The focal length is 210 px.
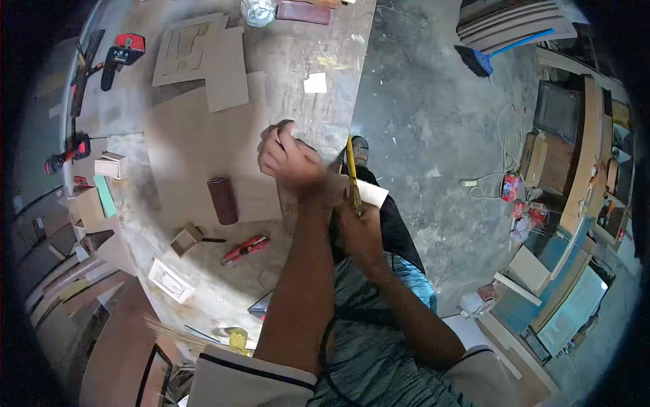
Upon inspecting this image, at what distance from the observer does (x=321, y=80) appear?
33.8 cm

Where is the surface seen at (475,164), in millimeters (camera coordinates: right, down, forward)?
(1105, -350, 1279)

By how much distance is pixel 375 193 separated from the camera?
0.453 m

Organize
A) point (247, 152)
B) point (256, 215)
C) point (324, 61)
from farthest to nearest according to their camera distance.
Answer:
point (256, 215) → point (247, 152) → point (324, 61)

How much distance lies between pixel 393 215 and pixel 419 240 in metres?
0.992

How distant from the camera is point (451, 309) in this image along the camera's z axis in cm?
188.3

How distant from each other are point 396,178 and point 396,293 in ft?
3.557

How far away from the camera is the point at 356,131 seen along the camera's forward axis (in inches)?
44.99

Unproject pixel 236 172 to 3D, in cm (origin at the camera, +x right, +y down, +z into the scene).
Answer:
(-19.4, -7.8, 39.9)

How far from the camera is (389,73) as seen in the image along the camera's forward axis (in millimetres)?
1008

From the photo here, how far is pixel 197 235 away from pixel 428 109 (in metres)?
1.369

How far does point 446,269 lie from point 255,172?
1910mm

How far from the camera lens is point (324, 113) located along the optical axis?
37.0 cm

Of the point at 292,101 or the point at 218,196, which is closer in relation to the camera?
the point at 292,101

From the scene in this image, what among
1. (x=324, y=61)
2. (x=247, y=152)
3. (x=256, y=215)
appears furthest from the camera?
(x=256, y=215)

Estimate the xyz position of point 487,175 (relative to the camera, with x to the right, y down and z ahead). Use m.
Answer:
(1.290, -0.285, 1.327)

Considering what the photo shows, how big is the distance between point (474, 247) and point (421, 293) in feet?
5.357

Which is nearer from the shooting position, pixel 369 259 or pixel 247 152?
pixel 369 259

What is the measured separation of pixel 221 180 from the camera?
1.240 feet

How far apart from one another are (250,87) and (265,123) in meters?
0.082

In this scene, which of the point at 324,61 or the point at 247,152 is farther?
the point at 247,152

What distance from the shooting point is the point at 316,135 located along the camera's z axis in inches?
15.29

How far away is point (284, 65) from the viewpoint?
31.8 centimetres
